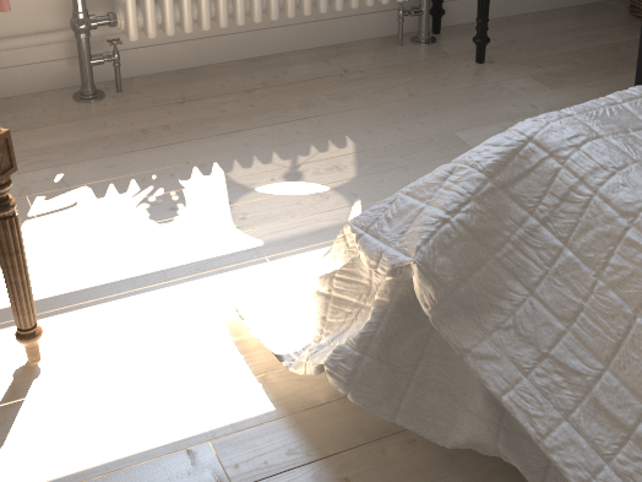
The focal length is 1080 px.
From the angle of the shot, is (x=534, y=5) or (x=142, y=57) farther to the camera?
(x=534, y=5)

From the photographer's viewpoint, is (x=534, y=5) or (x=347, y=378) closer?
(x=347, y=378)

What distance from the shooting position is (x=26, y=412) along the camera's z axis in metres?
1.80

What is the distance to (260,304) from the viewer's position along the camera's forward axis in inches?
76.5

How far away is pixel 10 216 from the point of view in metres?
1.76

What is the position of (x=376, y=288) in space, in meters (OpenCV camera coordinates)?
(0.09, 0.07, 1.73)

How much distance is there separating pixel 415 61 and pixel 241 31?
497mm

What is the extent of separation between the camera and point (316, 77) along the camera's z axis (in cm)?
294

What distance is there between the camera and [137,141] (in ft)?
8.57

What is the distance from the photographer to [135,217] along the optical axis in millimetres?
2308

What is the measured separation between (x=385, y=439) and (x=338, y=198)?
2.50 feet

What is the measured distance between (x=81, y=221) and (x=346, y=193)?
1.83 ft

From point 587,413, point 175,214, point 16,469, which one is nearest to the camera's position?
point 587,413

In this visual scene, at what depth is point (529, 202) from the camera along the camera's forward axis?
1.50 metres

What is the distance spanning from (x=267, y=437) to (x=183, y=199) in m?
0.78

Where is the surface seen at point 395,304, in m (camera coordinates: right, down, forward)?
(0.11, 0.09, 1.59)

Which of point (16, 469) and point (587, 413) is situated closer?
point (587, 413)

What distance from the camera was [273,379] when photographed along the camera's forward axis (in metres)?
1.85

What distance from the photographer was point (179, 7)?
278 centimetres

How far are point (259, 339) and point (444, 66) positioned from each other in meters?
1.39

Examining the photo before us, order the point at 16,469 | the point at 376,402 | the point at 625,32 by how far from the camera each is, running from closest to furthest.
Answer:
1. the point at 376,402
2. the point at 16,469
3. the point at 625,32

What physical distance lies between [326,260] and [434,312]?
37 centimetres

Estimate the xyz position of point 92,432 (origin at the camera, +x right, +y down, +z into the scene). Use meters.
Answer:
(-0.35, 0.29, 1.75)
